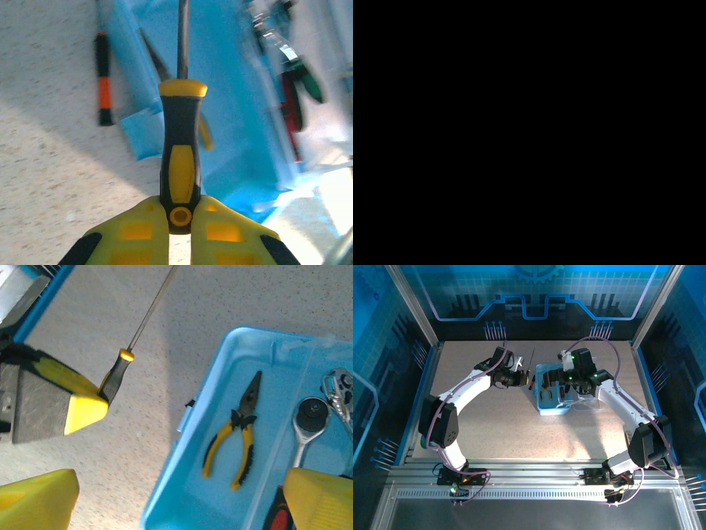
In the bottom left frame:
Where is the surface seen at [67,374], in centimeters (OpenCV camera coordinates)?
(-9.2, -2.1, 18.1)

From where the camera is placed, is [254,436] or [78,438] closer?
[254,436]

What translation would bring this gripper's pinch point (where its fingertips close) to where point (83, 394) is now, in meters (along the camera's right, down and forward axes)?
(-0.074, -0.038, 0.073)

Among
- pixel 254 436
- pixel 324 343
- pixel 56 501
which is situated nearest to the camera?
pixel 56 501

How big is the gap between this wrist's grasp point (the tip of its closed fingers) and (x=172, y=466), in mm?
154

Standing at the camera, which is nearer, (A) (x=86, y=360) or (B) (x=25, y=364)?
(B) (x=25, y=364)

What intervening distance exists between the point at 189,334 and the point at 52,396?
0.272m

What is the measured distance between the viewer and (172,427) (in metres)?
0.329

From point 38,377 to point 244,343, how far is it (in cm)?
23.5

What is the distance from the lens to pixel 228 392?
30.9 cm

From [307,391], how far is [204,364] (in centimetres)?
15.1

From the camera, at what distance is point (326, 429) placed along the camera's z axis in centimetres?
18.5

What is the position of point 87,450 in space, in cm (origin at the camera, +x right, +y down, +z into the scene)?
(-15.5, 8.8, 37.1)

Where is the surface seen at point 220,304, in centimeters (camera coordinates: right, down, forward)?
(7.5, -16.6, 37.4)

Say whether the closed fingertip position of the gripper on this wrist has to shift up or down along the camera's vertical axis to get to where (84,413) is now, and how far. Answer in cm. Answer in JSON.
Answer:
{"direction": "up", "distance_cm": 2.4}

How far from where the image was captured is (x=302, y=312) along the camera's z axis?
31.5 centimetres

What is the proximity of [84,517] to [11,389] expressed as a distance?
0.265m

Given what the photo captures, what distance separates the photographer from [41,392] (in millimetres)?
150

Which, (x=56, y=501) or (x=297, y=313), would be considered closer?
(x=56, y=501)

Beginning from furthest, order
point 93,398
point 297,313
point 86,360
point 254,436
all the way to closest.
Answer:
point 86,360
point 297,313
point 254,436
point 93,398

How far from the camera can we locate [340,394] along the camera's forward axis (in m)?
0.179

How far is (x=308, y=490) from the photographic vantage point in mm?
77

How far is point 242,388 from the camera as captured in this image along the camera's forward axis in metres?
0.305

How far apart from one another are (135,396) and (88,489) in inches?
6.60

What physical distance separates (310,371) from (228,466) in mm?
157

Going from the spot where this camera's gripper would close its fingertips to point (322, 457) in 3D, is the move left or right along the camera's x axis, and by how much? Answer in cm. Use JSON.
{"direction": "right", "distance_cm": 12.0}

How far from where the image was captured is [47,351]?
0.513 metres
